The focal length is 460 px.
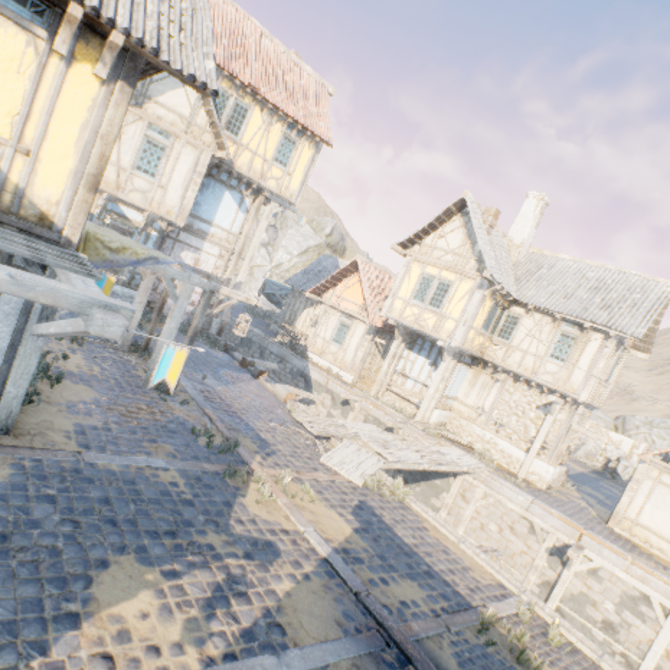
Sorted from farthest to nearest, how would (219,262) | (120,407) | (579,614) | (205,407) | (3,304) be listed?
(219,262) → (579,614) → (205,407) → (120,407) → (3,304)

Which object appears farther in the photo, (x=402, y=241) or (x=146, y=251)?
(x=402, y=241)

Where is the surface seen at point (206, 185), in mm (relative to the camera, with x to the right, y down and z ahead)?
(-5317, -6163, 18980)

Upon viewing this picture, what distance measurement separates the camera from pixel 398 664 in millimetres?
5682

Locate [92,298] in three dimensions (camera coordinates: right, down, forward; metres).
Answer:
(-2.30, -0.34, 4.31)

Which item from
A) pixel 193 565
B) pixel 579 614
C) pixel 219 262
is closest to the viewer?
pixel 193 565

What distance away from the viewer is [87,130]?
21.0 feet

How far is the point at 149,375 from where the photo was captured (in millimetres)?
10997

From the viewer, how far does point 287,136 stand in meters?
19.8

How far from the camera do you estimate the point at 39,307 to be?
21.3ft

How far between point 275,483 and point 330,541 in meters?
1.67

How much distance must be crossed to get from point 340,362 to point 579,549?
13.9 m

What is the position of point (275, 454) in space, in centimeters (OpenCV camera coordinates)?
(-138, 277, 1055)

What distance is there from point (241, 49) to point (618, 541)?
23192 mm

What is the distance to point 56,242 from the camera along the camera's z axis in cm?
660

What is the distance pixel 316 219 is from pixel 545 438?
44474 millimetres

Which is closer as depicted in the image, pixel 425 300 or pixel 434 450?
pixel 434 450

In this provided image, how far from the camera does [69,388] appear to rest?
922cm

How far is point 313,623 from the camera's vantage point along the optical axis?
226 inches

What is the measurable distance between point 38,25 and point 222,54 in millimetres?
13276

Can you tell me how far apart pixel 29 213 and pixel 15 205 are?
197mm

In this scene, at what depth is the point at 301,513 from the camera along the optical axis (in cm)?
824

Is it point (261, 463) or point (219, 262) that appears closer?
point (261, 463)
